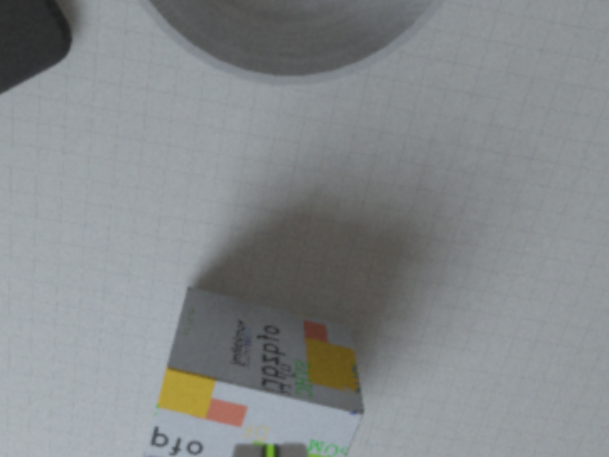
<question>From the camera, how far is the box seen at 247,398? No need to be exact.</question>
<answer>0.23 m</answer>
<question>Is the surface at 265,10 at less than 0.16 m from the camera?</question>
<answer>no</answer>
<question>Guess how far the surface at 533,16 is from the lens. No need to be exact.</question>
<answer>0.24 m</answer>
<question>does the surface at 5,449 exceed 0.7 m in distance from the camera</question>
<answer>no</answer>
<question>I'd like the distance from the camera to the surface at 270,134. No need to be exact.</question>
<answer>0.25 m</answer>
<question>Can you tell how far the surface at 166,420 is from the camera? No need to be exact.</question>
<answer>0.23 m</answer>
